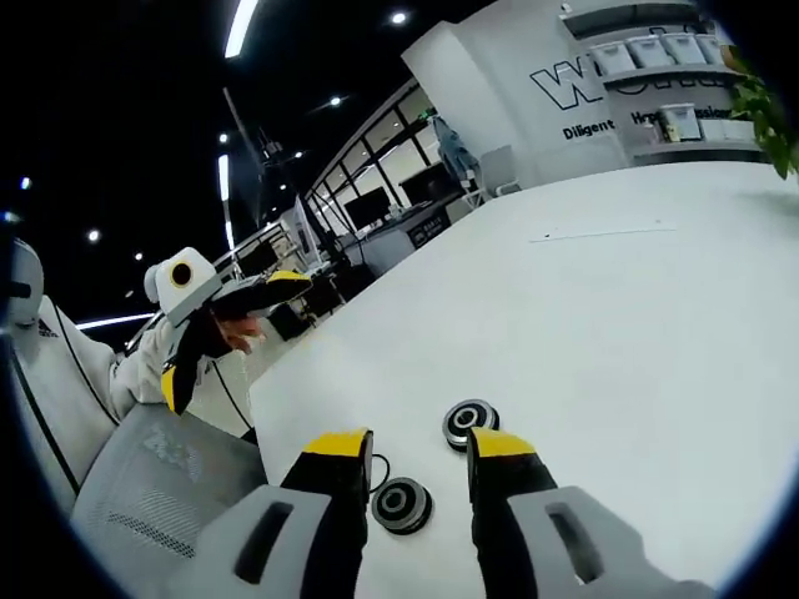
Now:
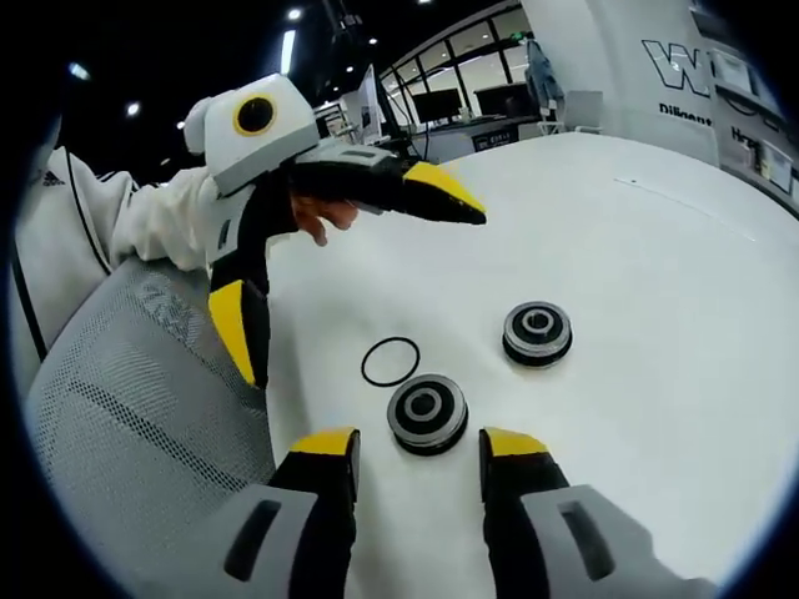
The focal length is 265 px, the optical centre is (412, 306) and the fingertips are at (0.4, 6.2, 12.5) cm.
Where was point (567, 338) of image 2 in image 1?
[493, 421]
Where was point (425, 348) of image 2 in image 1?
[391, 459]
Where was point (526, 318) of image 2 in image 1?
[456, 419]
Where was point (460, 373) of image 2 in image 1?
[417, 471]
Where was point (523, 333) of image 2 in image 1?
[457, 430]
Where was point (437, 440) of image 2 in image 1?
[410, 522]
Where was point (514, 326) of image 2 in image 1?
[450, 427]
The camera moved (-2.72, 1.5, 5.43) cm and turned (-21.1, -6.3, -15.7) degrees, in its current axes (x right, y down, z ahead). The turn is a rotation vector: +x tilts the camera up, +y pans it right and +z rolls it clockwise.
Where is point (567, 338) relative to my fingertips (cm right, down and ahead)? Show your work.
Match in image 1: (493, 421)
Lens distortion: too large to triangulate
Estimated depth ≈ 13.2 cm
Right of the camera ≈ 8.8 cm
Down from the camera ≈ 1.8 cm
Offset = (right, down, depth) - fingertips = (8.8, 1.8, 13.2) - (0.4, 6.2, 12.5) = (8.4, -4.4, 0.7) cm
If I closed now, would that point be between the fingertips? no
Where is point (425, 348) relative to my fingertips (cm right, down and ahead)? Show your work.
Match in image 1: (391, 459)
Lens distortion: too large to triangulate
Estimated depth ≈ 18.1 cm
Right of the camera = (x - centre x) · depth / focal length = (425 - 412) · 18.1 / 265 = 0.9 cm
Down from the camera = (y - centre y) · depth / focal length = (348 - 306) · 18.1 / 265 = 2.9 cm
Offset = (right, down, depth) - fingertips = (0.9, 2.9, 18.1) - (0.4, 6.2, 12.5) = (0.5, -3.3, 5.6) cm
If I closed now, would that point be between the fingertips? no
